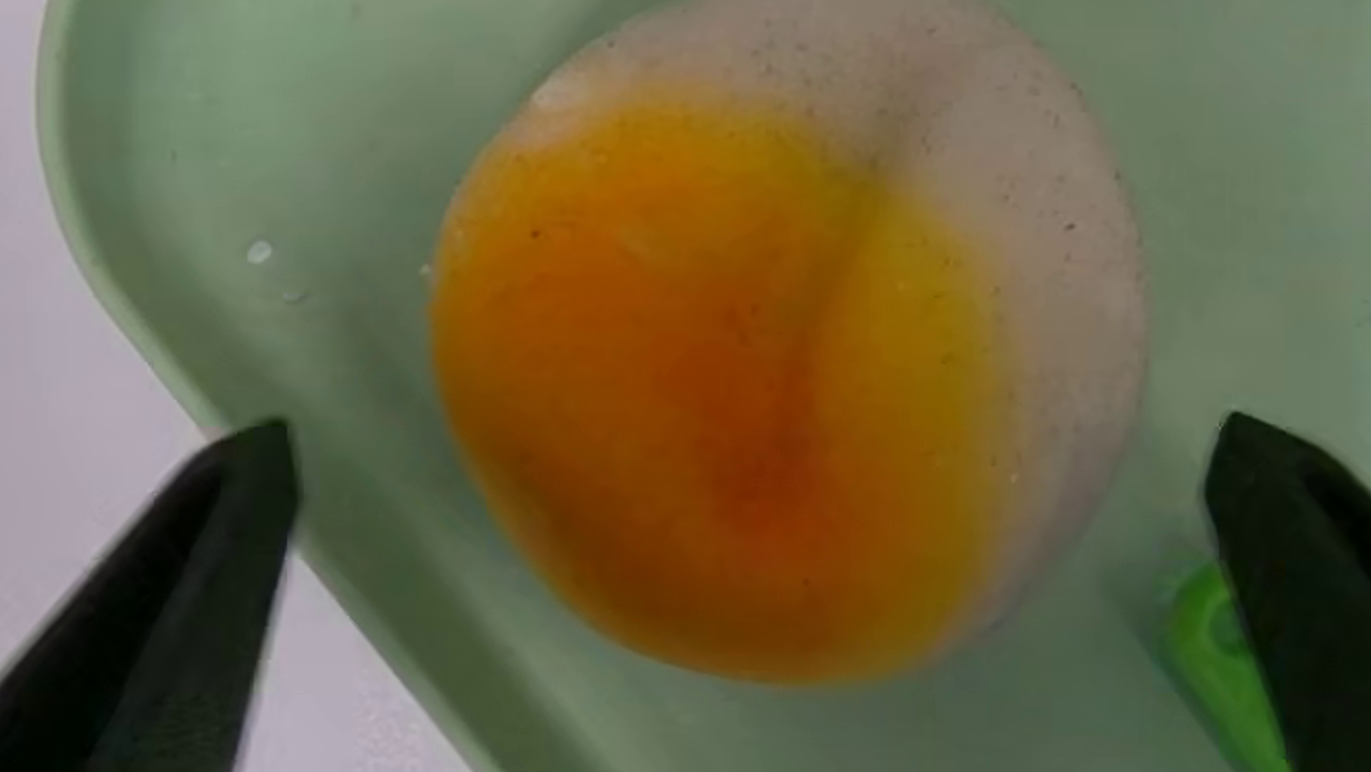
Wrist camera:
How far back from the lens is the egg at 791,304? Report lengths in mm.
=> 111
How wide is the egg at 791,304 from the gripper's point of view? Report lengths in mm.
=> 61
